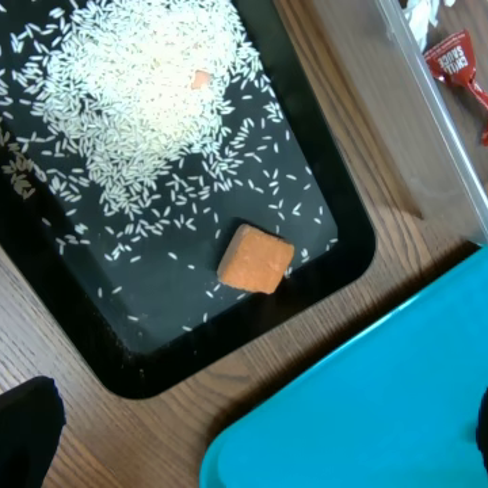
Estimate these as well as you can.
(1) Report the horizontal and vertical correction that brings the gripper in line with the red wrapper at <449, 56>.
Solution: 114 mm to the right, 58 mm up
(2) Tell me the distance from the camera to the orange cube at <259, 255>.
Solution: approx. 274 mm
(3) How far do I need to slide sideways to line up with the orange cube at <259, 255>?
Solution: 7 mm to the left
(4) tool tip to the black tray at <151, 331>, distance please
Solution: approx. 214 mm
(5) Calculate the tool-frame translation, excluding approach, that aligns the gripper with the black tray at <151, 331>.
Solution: 80 mm to the left, 108 mm down
